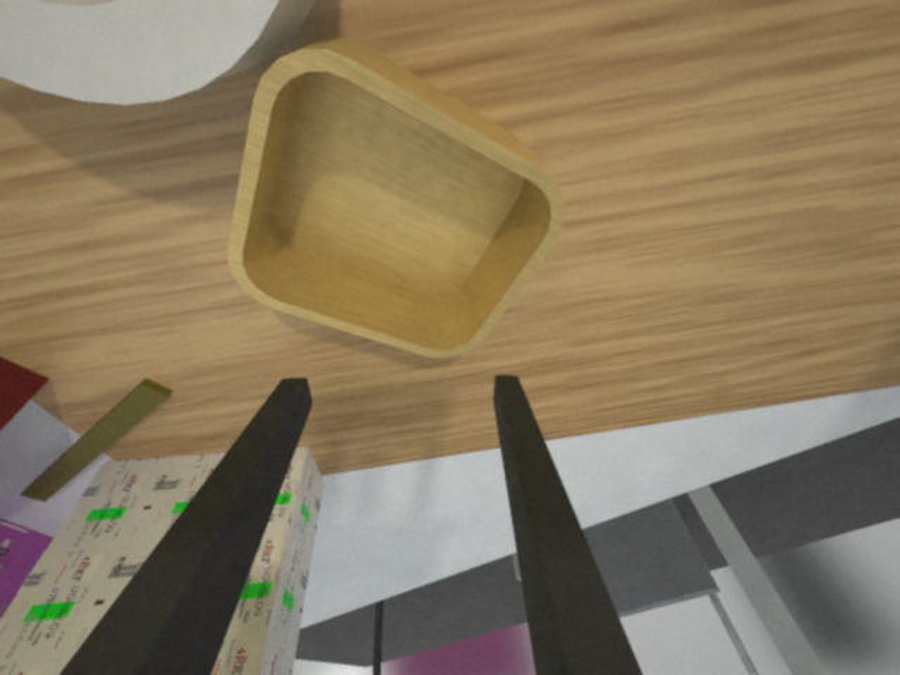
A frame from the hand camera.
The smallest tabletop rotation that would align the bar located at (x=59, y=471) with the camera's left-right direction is 38°.
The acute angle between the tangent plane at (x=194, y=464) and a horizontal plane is 90°.
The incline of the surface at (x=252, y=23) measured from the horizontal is 0°.
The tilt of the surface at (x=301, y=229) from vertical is 90°.
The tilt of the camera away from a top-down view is 41°.
